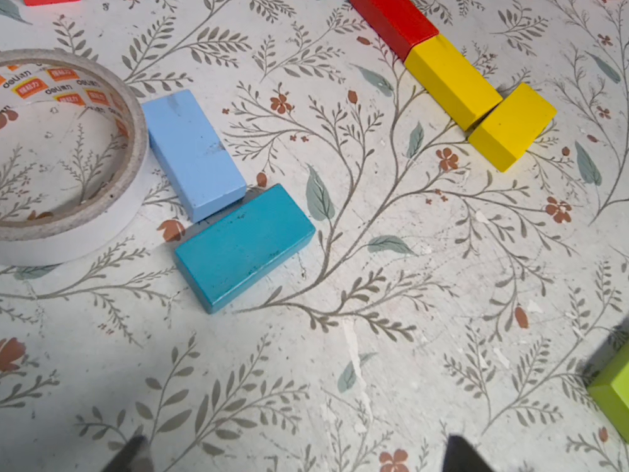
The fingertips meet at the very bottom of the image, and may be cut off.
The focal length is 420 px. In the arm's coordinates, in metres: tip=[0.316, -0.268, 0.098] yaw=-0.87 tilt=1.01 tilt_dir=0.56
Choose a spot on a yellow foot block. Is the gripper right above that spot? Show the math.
Yellow foot block: pixel (512, 125)
Where the gripper would land: (249, 467)
Error right in the picture ≈ 0.153 m
Error up in the picture ≈ 0.175 m
Picture right, in the arm's axes = (cos(yaw), sin(yaw)) = (cos(-0.87), sin(-0.87)) = (0.645, -0.764)
Picture up, in the arm's axes = (-sin(yaw), cos(yaw)) = (0.764, 0.645)
Move = error right * picture right + error up * picture up = 0.153 * (0.645, -0.764) + 0.175 * (0.764, 0.645) = (0.232, -0.004) m
Goal = tip + move = (0.316, -0.268) + (0.232, -0.004) = (0.548, -0.272) m
Length of the move = sqrt(0.232^2 + (-0.004)^2) = 0.232 m
Lined up (within 0.02 m)? 0.232 >= 0.02, so no
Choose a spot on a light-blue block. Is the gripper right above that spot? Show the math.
Light-blue block: pixel (192, 155)
Where the gripper would land: (249, 467)
Error right in the picture ≈ -0.036 m
Error up in the picture ≈ 0.122 m
Picture right, in the arm's axes = (cos(yaw), sin(yaw)) = (cos(-0.87), sin(-0.87)) = (0.645, -0.764)
Picture up, in the arm's axes = (-sin(yaw), cos(yaw)) = (0.764, 0.645)
Move = error right * picture right + error up * picture up = -0.036 * (0.645, -0.764) + 0.122 * (0.764, 0.645) = (0.070, 0.106) m
Goal = tip + move = (0.316, -0.268) + (0.070, 0.106) = (0.386, -0.162) m
Length of the move = sqrt(0.070^2 + 0.106^2) = 0.127 m
Lined up (within 0.02 m)? 0.127 >= 0.02, so no
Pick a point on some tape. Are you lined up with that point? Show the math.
Tape: pixel (18, 155)
Where the gripper would land: (249, 467)
Error right in the picture ≈ -0.115 m
Error up in the picture ≈ 0.119 m
Picture right, in the arm's axes = (cos(yaw), sin(yaw)) = (cos(-0.87), sin(-0.87)) = (0.645, -0.764)
Picture up, in the arm's axes = (-sin(yaw), cos(yaw)) = (0.764, 0.645)
Move = error right * picture right + error up * picture up = -0.115 * (0.645, -0.764) + 0.119 * (0.764, 0.645) = (0.017, 0.165) m
Goal = tip + move = (0.316, -0.268) + (0.017, 0.165) = (0.333, -0.103) m
Length of the move = sqrt(0.017^2 + 0.165^2) = 0.166 m
Lined up (within 0.02 m)? 0.166 >= 0.02, so no
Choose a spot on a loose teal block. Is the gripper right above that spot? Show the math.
Loose teal block: pixel (244, 246)
Where the gripper would land: (249, 467)
Error right in the picture ≈ -0.008 m
Error up in the picture ≈ 0.080 m
Picture right, in the arm's axes = (cos(yaw), sin(yaw)) = (cos(-0.87), sin(-0.87)) = (0.645, -0.764)
Picture up, in the arm's axes = (-sin(yaw), cos(yaw)) = (0.764, 0.645)
Move = error right * picture right + error up * picture up = -0.008 * (0.645, -0.764) + 0.080 * (0.764, 0.645) = (0.056, 0.058) m
Goal = tip + move = (0.316, -0.268) + (0.056, 0.058) = (0.372, -0.210) m
Length of the move = sqrt(0.056^2 + 0.058^2) = 0.081 m
Lined up (within 0.02 m)? 0.081 >= 0.02, so no
